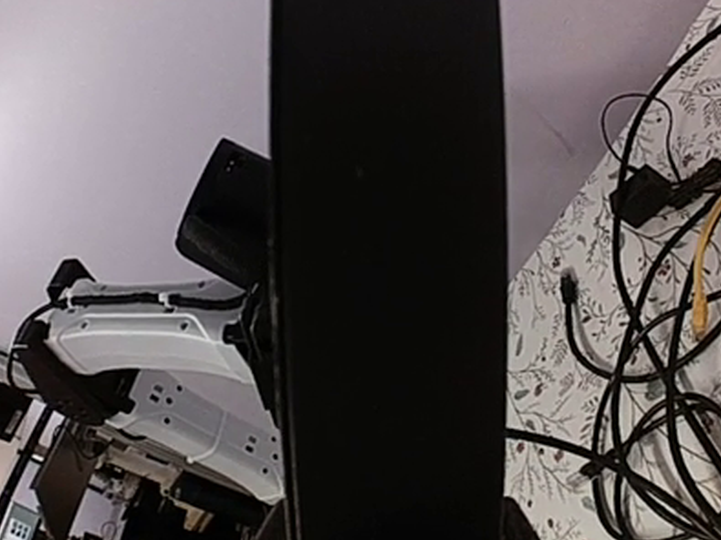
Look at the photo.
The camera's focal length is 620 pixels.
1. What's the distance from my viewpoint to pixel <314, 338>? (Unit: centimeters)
6.9
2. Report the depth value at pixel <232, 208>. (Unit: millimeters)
300
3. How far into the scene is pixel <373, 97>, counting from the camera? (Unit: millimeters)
65
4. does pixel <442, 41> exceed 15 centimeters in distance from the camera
No.
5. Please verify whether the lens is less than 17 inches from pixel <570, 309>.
No.
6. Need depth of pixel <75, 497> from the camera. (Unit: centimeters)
103.0
